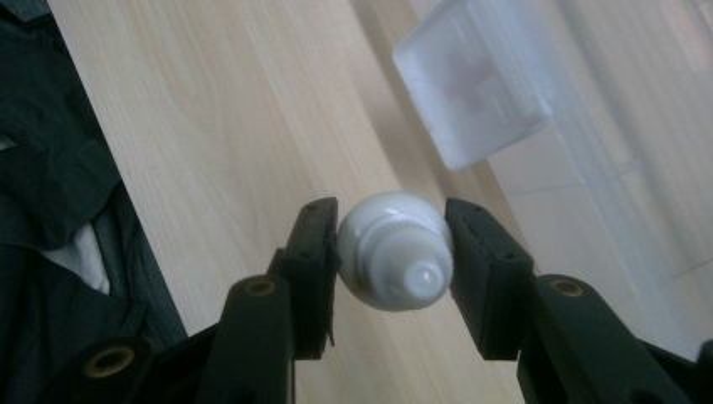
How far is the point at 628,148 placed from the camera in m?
0.230

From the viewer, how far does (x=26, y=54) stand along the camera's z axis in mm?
300

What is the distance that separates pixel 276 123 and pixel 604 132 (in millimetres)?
208

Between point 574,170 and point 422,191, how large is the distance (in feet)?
0.317

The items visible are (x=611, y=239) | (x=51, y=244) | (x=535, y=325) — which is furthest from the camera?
(x=51, y=244)

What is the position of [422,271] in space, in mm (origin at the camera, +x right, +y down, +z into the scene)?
(13, 14, 74)

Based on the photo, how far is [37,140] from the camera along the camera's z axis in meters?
0.296

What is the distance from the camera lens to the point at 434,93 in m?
0.174

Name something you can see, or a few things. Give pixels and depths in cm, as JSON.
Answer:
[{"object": "small white rounded bottle", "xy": [392, 253], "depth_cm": 7.8}]

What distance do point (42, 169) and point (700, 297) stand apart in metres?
0.484

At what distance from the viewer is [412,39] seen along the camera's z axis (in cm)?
17.2

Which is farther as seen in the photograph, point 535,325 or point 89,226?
point 89,226

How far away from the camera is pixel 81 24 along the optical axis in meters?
0.231

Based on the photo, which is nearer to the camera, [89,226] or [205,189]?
[205,189]

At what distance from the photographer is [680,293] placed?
22.7 cm

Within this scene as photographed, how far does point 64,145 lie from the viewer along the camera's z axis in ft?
0.964

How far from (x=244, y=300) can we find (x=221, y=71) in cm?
20.4

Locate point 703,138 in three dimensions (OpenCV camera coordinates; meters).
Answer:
(0.220, -0.040, 0.230)
